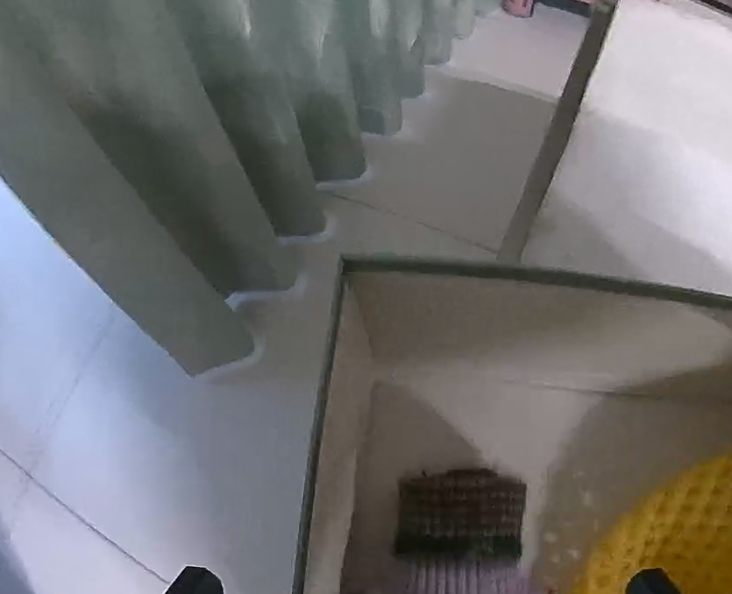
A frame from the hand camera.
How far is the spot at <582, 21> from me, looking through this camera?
It's 127.3 cm away.
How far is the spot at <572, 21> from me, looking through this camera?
It's 127.0 cm away.
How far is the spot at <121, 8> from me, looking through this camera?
It's 41.7 cm away.
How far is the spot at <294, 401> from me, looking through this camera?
It's 84.3 cm away.
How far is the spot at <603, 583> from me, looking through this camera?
It's 17.0 cm away.
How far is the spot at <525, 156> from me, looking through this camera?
It's 104.0 cm away.
